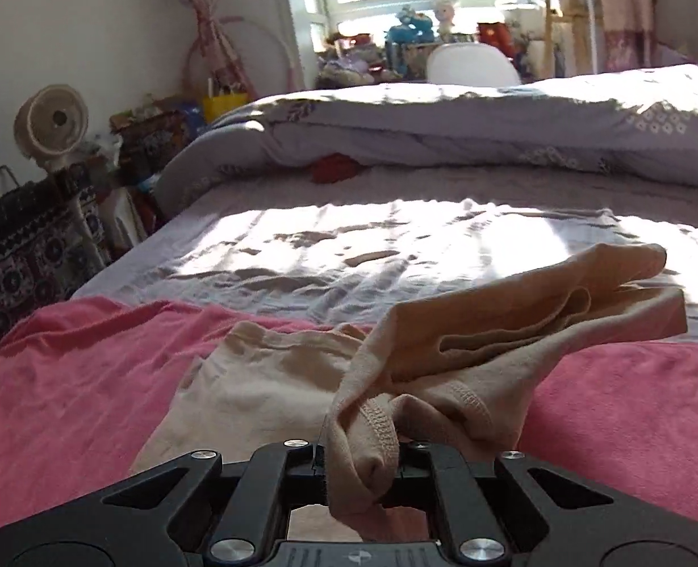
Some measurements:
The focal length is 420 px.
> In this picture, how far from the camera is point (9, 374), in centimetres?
Looks like 38.1 centimetres.
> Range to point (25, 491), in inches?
Estimated at 9.5 inches.
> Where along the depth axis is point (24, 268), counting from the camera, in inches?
Maybe 44.2 inches.
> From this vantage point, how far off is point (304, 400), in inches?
I'd estimate 11.4 inches.
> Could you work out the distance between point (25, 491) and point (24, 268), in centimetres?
Looks like 122.7 centimetres.
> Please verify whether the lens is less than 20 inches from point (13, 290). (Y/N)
N
